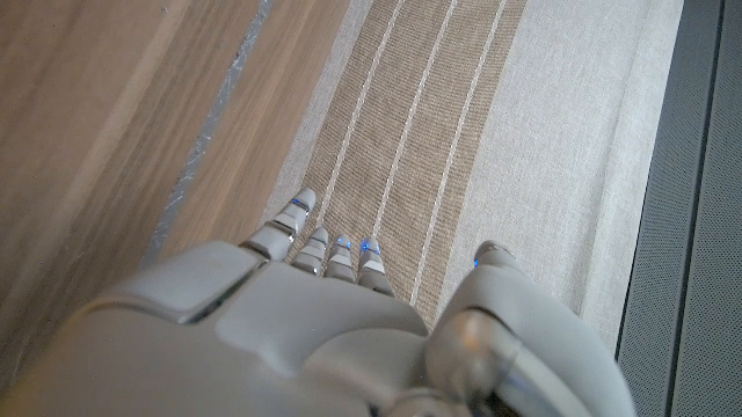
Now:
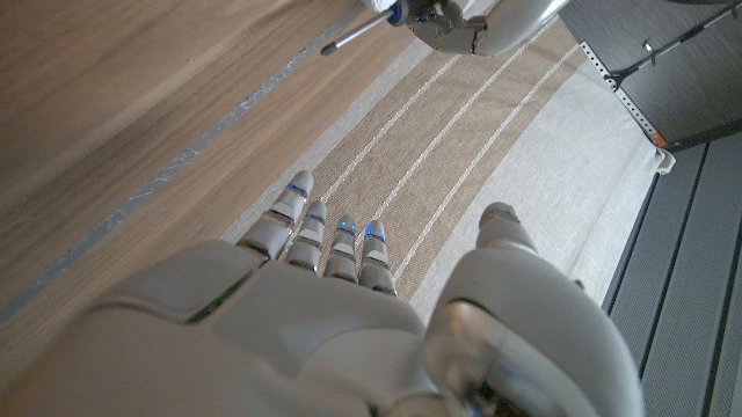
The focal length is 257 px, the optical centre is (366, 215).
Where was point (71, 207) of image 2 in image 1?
[116, 231]
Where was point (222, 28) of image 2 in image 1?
out of view
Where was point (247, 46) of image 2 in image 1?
out of view
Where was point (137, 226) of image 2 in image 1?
[182, 236]
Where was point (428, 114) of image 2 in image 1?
[418, 20]
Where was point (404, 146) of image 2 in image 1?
[404, 67]
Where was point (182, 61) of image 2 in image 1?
[158, 12]
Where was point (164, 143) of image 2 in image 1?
[175, 132]
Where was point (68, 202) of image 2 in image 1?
[111, 225]
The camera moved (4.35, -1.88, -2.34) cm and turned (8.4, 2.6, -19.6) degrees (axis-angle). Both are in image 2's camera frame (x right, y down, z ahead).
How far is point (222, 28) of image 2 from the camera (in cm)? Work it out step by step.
Match in image 1: out of view, so can't triangulate
Depth ≈ 18.9 cm
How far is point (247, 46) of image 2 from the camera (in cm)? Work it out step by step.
Match in image 1: out of view, so can't triangulate
Depth ≈ 22.1 cm
